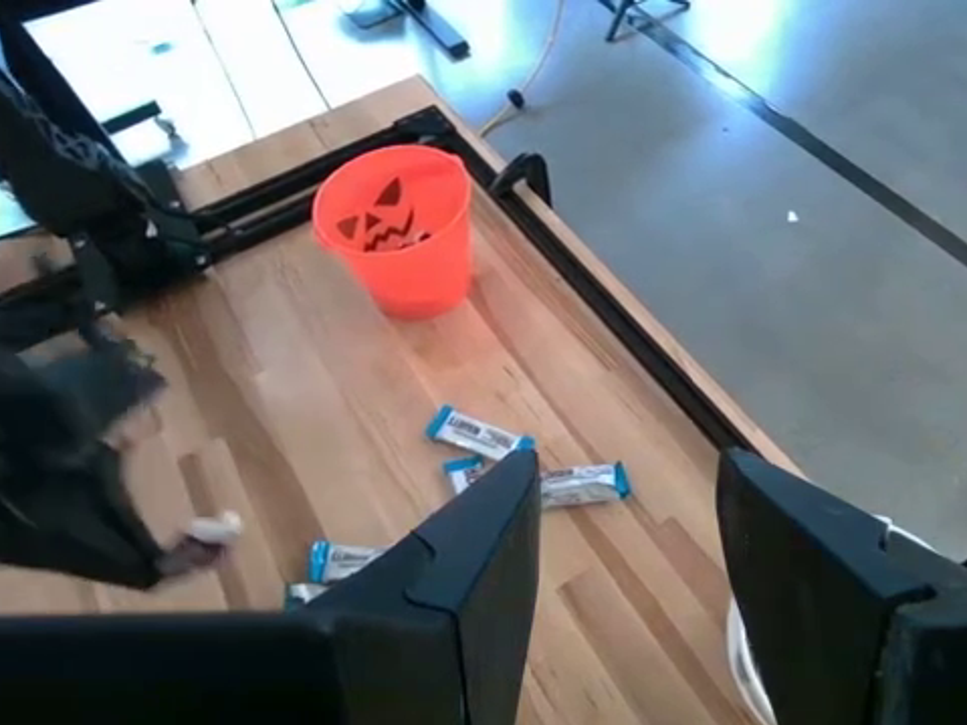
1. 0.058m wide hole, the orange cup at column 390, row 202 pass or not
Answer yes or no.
No
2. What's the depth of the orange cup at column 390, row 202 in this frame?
Approximately 0.684m
